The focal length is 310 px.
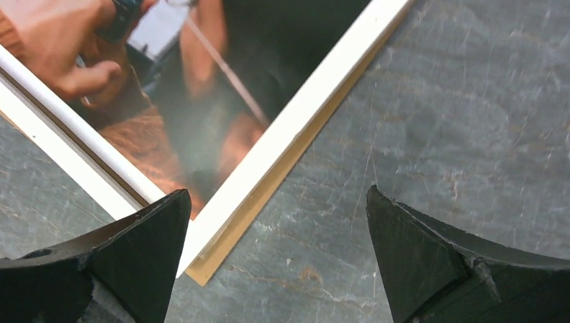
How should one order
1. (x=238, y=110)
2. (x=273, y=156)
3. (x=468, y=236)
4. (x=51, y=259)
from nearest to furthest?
1. (x=51, y=259)
2. (x=468, y=236)
3. (x=273, y=156)
4. (x=238, y=110)

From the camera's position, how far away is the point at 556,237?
0.782ft

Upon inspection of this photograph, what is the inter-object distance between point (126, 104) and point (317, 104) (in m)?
0.178

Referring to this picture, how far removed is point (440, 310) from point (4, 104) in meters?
0.367

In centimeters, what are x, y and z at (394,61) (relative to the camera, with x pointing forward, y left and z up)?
(25.1, -8.8, 8.0)

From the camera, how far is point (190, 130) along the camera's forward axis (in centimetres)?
27.5

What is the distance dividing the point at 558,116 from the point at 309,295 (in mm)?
240

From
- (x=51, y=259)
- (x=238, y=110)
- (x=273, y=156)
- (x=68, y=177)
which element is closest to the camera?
(x=51, y=259)

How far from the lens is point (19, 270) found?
5.1 cm

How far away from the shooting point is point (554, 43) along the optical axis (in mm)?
233

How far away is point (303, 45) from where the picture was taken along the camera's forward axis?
0.255 m

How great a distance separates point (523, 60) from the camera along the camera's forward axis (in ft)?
0.777

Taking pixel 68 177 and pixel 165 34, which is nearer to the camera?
pixel 165 34

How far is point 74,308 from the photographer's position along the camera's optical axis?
65 mm

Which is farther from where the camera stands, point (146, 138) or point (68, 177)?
point (68, 177)

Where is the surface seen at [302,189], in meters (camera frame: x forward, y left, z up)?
(0.267, -0.015, -0.024)

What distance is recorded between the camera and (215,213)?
9.84 inches

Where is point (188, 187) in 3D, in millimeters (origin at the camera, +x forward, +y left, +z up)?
(277, 87, -23)

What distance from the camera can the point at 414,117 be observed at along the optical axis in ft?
0.821

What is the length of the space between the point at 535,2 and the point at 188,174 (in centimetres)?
30.6

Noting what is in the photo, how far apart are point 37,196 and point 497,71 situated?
0.433m

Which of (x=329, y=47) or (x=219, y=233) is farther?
(x=219, y=233)

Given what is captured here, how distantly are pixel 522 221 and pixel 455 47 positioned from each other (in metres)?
0.145
